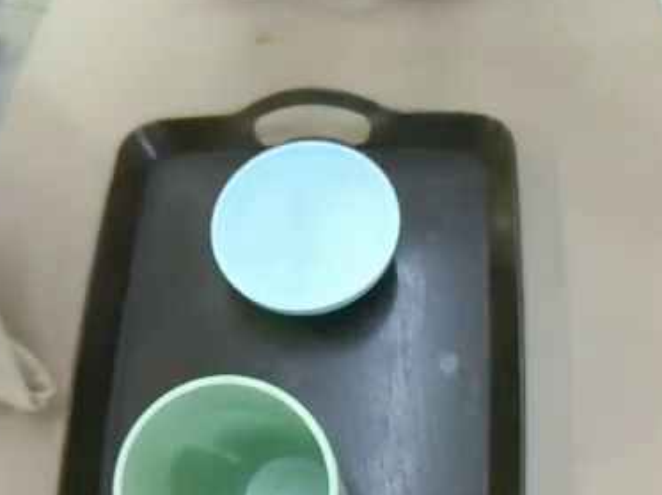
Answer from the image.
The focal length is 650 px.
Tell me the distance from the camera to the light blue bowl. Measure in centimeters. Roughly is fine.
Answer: 39 cm
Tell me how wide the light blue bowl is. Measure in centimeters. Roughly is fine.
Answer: 11 cm
